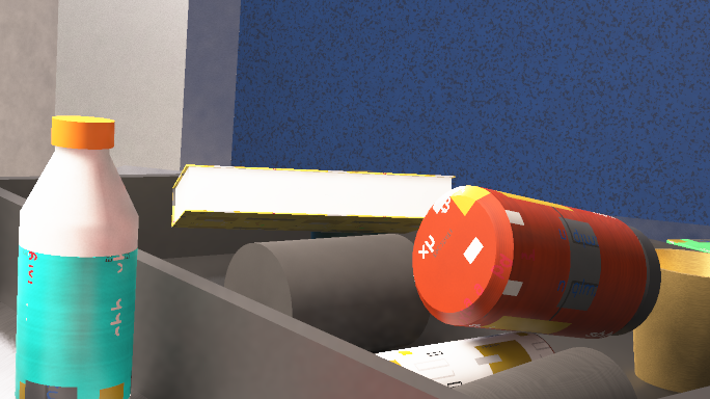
**Depth of the bottle at column 76, row 290 from the viewer in millimeters?**
525

**Between the jar at column 533, row 266 and the point at column 374, row 254, how much farther out is the latter in millimeters?**
147

**Quick one: depth of the cup at column 699, row 320 in millimeters?**
662

**Estimate, in the real 3D scene, the distance from the mug at column 337, row 286 to the bottle at column 76, row 290. (in millimeters)**
175

**In this picture, how far from the camera is the mug at column 337, row 286 in millimeters?**
649

**In this photo, does the point at column 198, row 364 lie less than 380 mm from the point the shot was taken from? Answer yes or no.**
no

**How far away does the point at column 548, row 323 sit from the point where this was shot in millimeters?**
565

